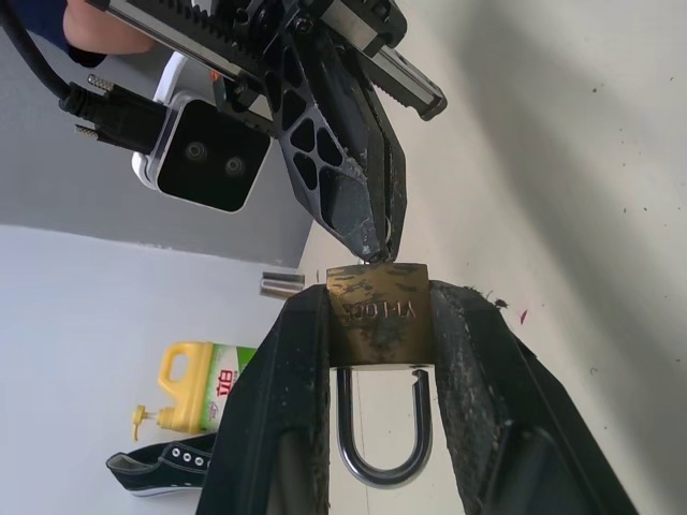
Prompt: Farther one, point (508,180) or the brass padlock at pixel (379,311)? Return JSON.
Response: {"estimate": "point (508,180)"}

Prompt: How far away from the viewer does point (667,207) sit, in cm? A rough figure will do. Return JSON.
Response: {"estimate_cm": 13}

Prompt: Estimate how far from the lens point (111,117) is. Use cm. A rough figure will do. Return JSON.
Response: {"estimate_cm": 15}

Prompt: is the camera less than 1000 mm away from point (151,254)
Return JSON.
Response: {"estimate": true}

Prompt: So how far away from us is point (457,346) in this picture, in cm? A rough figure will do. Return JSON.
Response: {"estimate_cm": 8}

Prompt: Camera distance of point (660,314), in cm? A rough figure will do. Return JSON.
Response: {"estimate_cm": 13}

